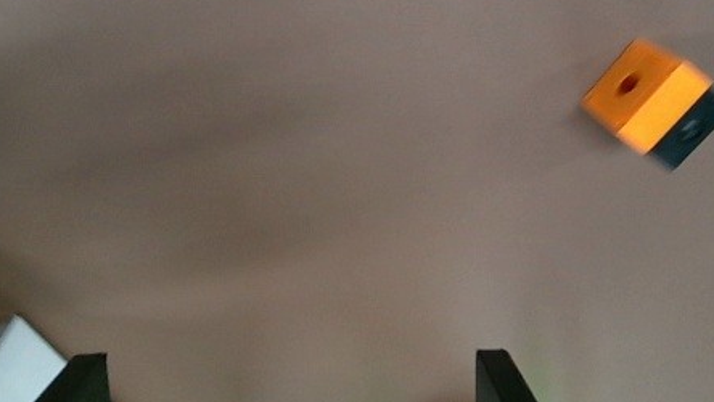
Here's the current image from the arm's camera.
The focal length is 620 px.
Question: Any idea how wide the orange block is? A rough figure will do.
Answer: Approx. 8 cm.

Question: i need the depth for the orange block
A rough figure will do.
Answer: Approx. 50 cm.

